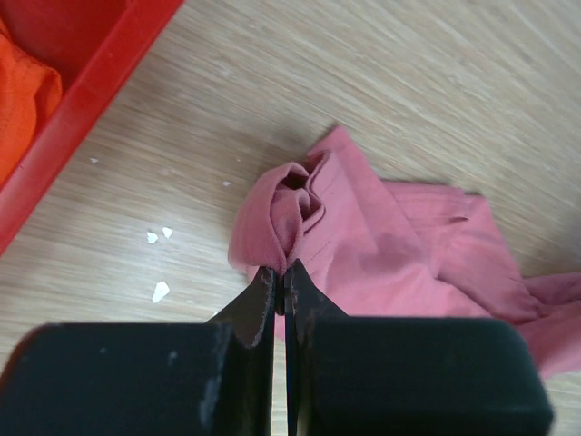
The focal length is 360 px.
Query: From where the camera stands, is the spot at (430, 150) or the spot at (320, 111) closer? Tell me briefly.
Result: That's the spot at (320, 111).
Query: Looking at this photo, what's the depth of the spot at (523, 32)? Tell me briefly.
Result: It's about 0.299 meters away.
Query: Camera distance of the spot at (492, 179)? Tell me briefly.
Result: It's about 0.336 meters away.
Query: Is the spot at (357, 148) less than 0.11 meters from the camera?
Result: No
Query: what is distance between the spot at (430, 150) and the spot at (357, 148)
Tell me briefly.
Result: I get 0.076 meters.
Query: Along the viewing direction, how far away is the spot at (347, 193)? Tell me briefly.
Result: It's 0.272 meters away.
